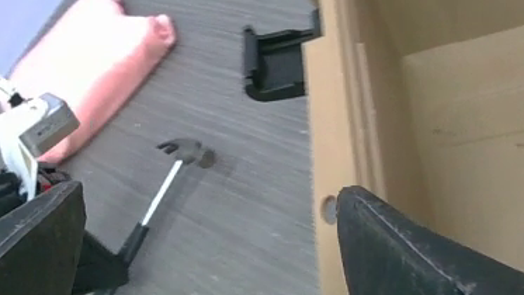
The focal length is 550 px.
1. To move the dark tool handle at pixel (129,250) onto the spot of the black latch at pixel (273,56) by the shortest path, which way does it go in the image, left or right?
Right
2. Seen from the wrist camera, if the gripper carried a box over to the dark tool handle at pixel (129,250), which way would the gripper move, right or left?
Left
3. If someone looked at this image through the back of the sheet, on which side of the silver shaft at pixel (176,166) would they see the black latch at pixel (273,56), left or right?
Left
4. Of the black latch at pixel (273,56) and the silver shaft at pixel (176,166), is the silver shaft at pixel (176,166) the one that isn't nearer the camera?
Yes
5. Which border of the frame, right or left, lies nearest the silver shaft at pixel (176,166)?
Left
